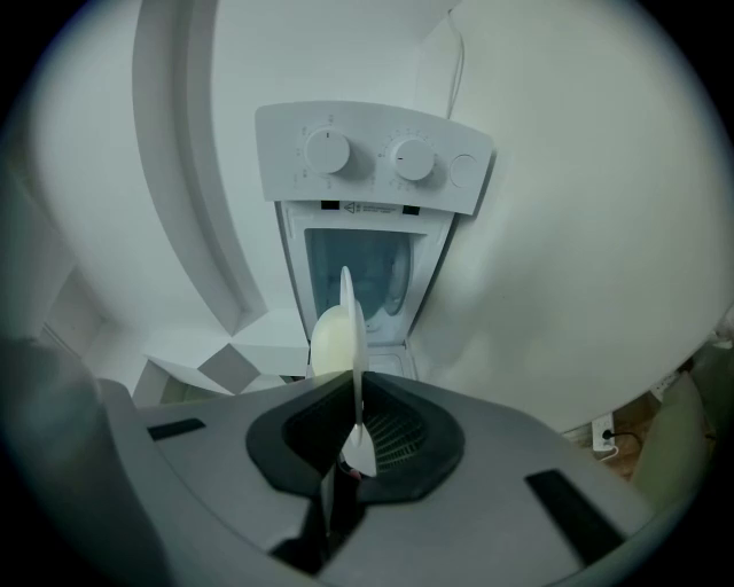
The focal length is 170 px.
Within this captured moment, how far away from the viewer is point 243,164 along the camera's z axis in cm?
38.1

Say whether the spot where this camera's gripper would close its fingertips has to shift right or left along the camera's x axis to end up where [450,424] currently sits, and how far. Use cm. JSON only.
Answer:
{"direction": "right", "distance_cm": 3.7}

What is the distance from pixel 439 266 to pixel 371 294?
311mm

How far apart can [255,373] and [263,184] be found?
1143 mm

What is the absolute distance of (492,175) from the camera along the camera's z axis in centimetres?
15.4

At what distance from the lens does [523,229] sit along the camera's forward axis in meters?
0.130

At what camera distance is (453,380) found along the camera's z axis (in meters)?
0.244

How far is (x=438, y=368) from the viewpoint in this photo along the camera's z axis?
29.1 centimetres

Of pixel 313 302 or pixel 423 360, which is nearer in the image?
pixel 313 302

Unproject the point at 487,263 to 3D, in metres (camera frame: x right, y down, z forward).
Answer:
(0.147, -0.031, 0.183)

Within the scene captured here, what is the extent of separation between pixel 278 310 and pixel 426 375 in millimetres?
753

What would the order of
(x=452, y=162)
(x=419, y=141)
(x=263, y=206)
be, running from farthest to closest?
(x=263, y=206) > (x=452, y=162) > (x=419, y=141)

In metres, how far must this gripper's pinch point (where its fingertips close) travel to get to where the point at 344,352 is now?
0.033

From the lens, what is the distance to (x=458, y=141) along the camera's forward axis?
5.04 inches

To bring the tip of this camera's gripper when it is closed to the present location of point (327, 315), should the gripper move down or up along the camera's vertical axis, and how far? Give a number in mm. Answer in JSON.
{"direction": "up", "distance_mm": 29}

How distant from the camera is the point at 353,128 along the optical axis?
0.390ft

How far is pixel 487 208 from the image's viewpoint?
0.172 metres

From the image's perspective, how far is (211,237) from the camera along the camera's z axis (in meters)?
0.517

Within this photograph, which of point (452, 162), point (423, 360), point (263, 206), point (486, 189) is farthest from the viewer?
point (263, 206)

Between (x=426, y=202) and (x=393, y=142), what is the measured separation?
0.230 ft

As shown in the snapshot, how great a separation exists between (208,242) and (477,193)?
833 mm

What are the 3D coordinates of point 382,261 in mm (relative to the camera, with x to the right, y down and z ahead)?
(54, -90, 564)

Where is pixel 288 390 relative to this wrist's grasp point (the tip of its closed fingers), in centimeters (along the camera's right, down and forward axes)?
(-3.0, -0.4, -3.5)

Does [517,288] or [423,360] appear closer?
[517,288]

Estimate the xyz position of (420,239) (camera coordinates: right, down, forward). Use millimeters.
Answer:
(85, -79, 260)

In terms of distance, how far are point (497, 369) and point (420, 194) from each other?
8.52 inches

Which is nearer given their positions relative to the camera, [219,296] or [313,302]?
[313,302]
